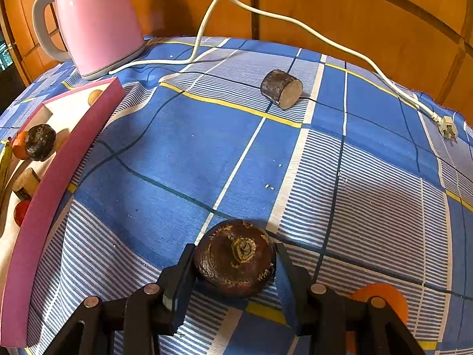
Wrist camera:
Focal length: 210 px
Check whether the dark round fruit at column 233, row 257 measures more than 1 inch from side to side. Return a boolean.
true
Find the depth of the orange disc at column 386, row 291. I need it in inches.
3.1 inches
